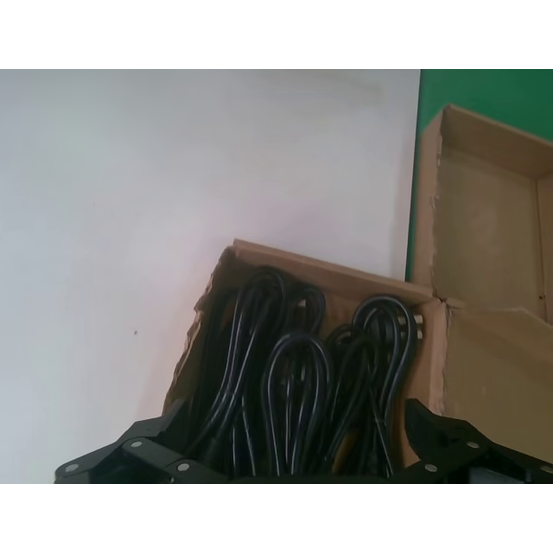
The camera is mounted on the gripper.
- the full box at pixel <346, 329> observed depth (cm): 28.7
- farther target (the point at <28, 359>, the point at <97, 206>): point at <97, 206>
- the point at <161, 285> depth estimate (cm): 29.0
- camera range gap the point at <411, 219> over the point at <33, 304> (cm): 12.4
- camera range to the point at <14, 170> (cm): 29.2
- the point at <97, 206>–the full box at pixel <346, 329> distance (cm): 24.3
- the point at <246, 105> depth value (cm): 37.7
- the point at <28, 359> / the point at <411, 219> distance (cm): 38.6
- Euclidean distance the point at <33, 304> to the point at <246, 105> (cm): 28.9
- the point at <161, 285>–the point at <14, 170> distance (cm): 16.4
